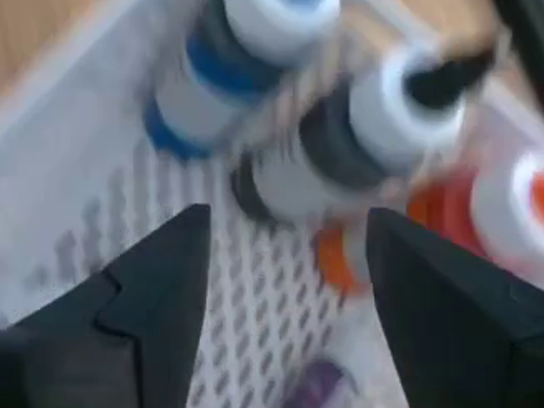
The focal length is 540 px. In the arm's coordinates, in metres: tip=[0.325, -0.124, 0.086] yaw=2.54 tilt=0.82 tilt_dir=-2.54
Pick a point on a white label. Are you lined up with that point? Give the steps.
White label: at (298, 194)
Going straight down, the gripper lands at: (177, 282)
Offset right in the picture ≈ 0.027 m
Offset up in the picture ≈ 0.024 m
Picture right, in the arm's axes = (cos(yaw), sin(yaw)) = (cos(2.54), sin(2.54)) = (-0.824, 0.566)
Picture up, in the arm's axes = (-sin(yaw), cos(yaw)) = (-0.566, -0.824)
Move = offset right * picture right + offset up * picture up = 0.027 * (-0.824, 0.566) + 0.024 * (-0.566, -0.824) = (-0.036, -0.004) m
Target = tip + move = (0.325, -0.124) + (-0.036, -0.004) = (0.289, -0.128) m
Length of the move = sqrt((-0.036)^2 + (-0.004)^2) = 0.036 m
Lined up (within 0.02 m)? 0.036 >= 0.02, so no
